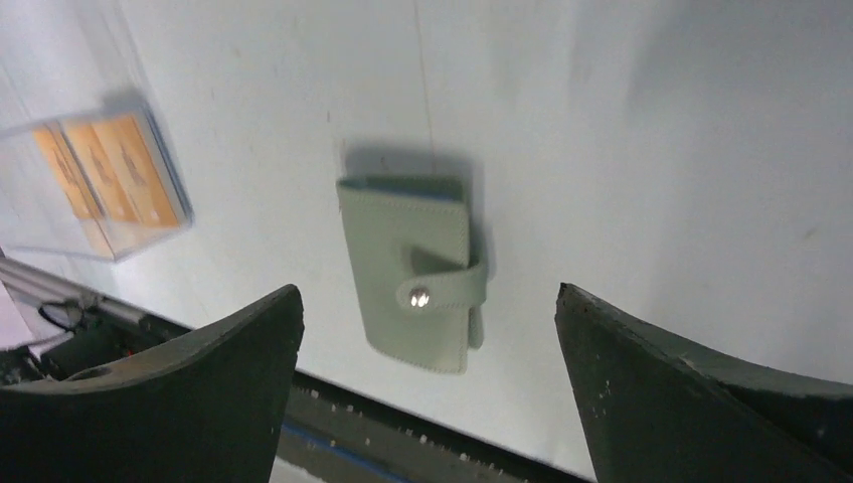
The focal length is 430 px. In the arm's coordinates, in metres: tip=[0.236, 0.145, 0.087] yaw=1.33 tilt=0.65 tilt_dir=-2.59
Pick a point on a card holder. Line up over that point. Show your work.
Card holder: at (418, 272)
Spot straight below the gripper: (504, 218)
Offset right in the picture ≈ -0.040 m
Offset up in the picture ≈ -0.034 m
Picture right, in the arm's axes = (cos(yaw), sin(yaw)) = (cos(1.33), sin(1.33)) = (0.238, 0.971)
Picture up, in the arm's axes = (-sin(yaw), cos(yaw)) = (-0.971, 0.238)
Move = offset right * picture right + offset up * picture up = -0.040 * (0.238, 0.971) + (-0.034) * (-0.971, 0.238) = (0.023, -0.047) m
New position = tip + move = (0.236, 0.145) + (0.023, -0.047) = (0.259, 0.098) m
Distance to move = sqrt(0.023^2 + (-0.047)^2) = 0.052 m
Already lined up (within 0.02 m)? 0.052 >= 0.02, so no
